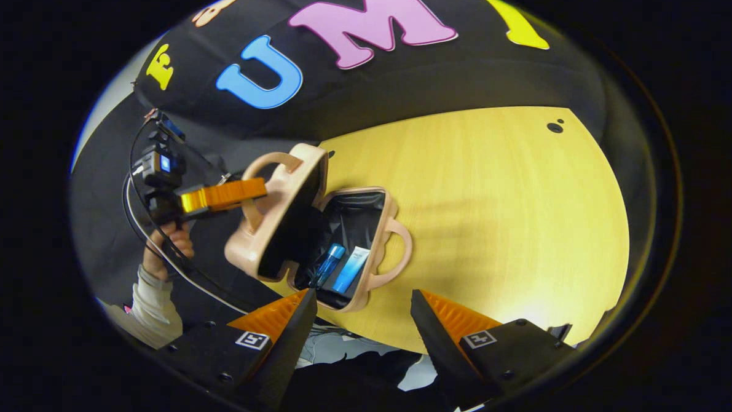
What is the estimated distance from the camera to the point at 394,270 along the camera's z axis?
339mm

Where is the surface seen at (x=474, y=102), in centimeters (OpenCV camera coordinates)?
(35.2, -37.6, 47.5)

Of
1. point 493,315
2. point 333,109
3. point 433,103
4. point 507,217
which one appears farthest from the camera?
point 333,109

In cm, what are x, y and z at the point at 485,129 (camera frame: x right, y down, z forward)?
(37.2, -26.8, 48.1)

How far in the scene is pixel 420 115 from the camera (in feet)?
2.049

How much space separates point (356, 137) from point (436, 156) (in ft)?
1.271

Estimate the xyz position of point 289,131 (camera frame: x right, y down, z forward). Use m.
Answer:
(-0.341, -0.380, 0.778)

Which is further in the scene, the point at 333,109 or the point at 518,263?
the point at 333,109

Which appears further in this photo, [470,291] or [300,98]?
[300,98]

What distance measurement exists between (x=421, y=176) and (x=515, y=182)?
9.90 inches

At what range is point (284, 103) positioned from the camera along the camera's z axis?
1.954 feet

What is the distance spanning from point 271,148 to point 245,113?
0.874 feet

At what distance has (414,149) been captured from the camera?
57.6 centimetres

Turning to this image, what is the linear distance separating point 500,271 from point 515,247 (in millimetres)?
61

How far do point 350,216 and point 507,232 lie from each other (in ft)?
1.338

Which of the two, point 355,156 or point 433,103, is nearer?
point 433,103

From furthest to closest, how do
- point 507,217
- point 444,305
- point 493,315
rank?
point 507,217, point 493,315, point 444,305

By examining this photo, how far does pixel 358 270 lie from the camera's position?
0.418m

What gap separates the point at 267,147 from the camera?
845 millimetres

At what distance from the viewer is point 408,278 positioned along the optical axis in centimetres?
36.5

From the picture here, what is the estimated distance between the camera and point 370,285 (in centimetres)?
34.6

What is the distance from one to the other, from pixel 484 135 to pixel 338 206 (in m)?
0.511

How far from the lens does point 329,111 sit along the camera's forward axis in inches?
25.49
